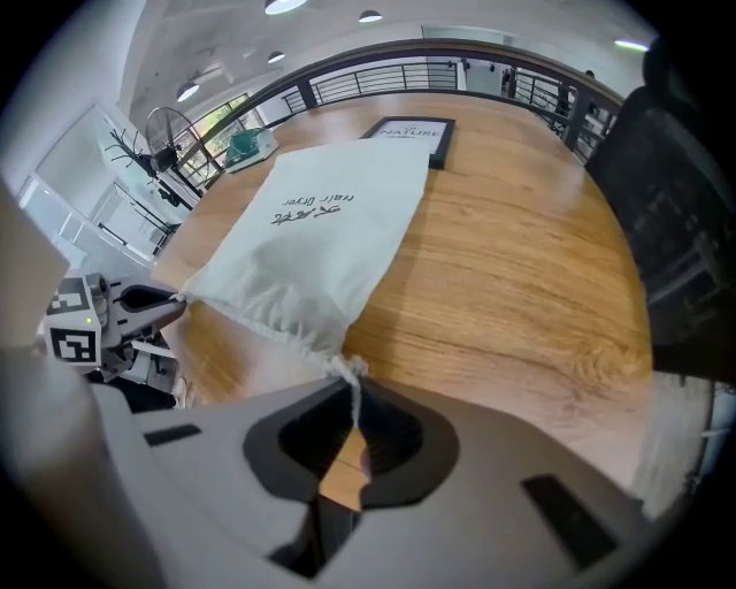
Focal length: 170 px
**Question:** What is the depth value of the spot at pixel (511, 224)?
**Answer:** 134 mm from the camera.

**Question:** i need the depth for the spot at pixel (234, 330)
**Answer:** 161 mm.

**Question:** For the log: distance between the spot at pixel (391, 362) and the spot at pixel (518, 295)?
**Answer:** My estimate is 115 mm.

